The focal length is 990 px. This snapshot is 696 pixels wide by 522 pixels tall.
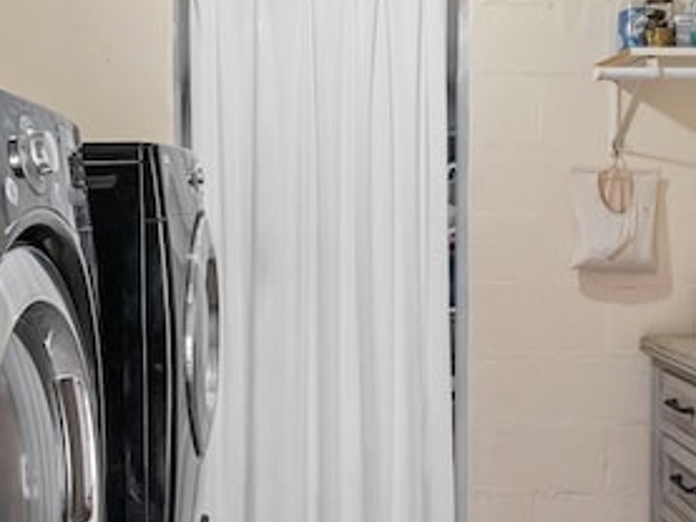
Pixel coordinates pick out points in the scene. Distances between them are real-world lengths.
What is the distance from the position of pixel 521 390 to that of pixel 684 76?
944mm

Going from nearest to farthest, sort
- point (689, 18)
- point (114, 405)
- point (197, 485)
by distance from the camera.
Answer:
point (114, 405), point (197, 485), point (689, 18)

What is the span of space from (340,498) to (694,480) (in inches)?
37.3

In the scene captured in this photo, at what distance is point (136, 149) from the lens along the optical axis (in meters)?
1.70

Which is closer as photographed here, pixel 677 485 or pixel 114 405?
pixel 114 405

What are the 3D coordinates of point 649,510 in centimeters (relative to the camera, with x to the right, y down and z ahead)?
(82, 68, 279)

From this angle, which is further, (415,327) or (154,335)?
(415,327)

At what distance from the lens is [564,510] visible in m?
2.80

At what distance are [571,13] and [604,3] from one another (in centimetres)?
9

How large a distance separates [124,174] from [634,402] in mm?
1691

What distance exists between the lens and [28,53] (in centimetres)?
265

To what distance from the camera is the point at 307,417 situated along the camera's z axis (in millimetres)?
2802

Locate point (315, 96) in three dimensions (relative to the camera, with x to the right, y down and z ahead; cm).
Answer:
(-9, -46, 273)

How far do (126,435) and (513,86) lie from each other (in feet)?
4.97

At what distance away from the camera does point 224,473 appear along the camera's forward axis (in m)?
2.80

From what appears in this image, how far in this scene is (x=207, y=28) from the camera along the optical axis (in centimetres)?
270

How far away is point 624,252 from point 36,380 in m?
1.86

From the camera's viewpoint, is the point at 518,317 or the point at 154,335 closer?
the point at 154,335

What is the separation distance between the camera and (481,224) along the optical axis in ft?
8.93

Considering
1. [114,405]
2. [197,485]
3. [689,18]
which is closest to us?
[114,405]

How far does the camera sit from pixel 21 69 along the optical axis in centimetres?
265

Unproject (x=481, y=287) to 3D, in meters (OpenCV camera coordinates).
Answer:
(0.36, 0.07, 2.73)

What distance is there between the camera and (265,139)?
2732 millimetres
